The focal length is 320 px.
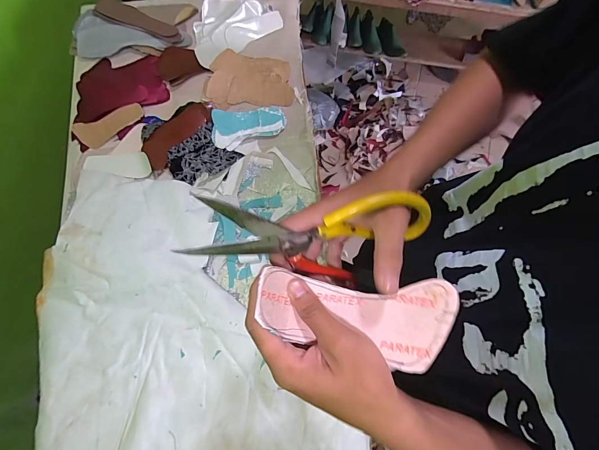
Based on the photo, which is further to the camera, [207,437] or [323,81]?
[323,81]

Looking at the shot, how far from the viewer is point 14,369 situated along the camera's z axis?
114.7 cm

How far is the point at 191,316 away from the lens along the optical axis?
0.657 m

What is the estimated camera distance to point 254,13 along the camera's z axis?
84.2cm

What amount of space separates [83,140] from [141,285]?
0.400m

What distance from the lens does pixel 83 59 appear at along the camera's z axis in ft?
2.788

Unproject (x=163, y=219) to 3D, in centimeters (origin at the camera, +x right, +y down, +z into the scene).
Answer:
(-30.3, -1.2, 71.1)

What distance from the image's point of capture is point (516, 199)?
245 millimetres

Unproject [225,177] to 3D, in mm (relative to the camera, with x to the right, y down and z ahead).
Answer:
(-175, -112, 746)

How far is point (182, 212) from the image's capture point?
71.3cm

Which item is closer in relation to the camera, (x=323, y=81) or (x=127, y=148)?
(x=127, y=148)

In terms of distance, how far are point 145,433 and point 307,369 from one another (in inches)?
21.97

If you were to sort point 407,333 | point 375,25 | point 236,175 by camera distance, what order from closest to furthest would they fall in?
point 407,333, point 236,175, point 375,25

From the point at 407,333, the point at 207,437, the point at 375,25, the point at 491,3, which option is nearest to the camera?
the point at 407,333

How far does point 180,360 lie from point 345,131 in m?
1.326

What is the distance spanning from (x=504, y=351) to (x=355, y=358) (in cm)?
12.4

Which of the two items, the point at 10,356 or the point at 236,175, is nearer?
the point at 236,175

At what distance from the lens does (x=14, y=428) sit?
106.3cm

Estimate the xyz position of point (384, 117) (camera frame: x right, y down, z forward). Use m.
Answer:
(0.439, -0.558, 1.648)

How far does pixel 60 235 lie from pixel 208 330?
0.384 metres

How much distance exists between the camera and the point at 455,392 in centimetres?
32.8

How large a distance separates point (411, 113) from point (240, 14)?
42.56 inches

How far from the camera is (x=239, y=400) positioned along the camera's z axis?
0.619 meters
